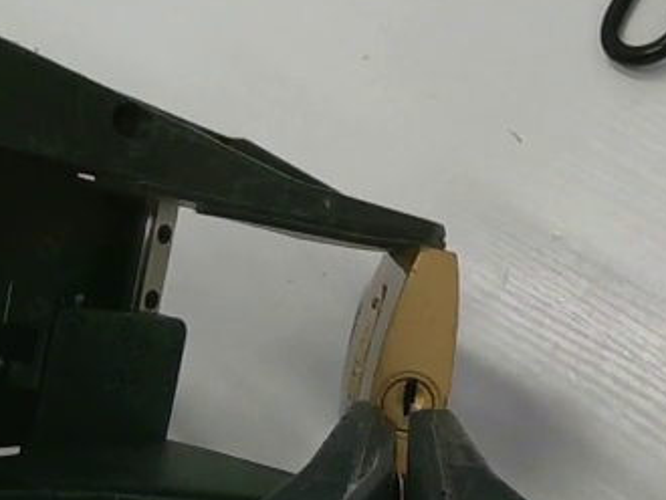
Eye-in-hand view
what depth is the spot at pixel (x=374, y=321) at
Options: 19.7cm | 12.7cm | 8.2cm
19.7cm
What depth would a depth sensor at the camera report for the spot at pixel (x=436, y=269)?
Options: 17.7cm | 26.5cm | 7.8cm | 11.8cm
17.7cm
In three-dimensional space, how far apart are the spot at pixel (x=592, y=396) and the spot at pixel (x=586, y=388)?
0.4cm
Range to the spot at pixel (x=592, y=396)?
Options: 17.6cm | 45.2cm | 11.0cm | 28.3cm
28.3cm
